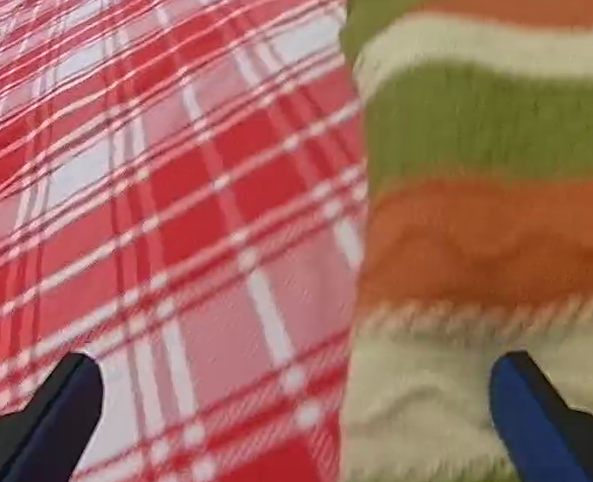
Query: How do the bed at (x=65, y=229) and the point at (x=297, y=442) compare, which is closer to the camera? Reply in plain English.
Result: Pretty sure it's the point at (x=297, y=442).
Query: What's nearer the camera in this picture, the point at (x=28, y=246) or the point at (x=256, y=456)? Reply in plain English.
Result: The point at (x=256, y=456).
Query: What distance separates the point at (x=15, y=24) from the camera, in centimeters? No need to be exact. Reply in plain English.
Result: The point at (x=15, y=24) sits about 64 centimetres away.
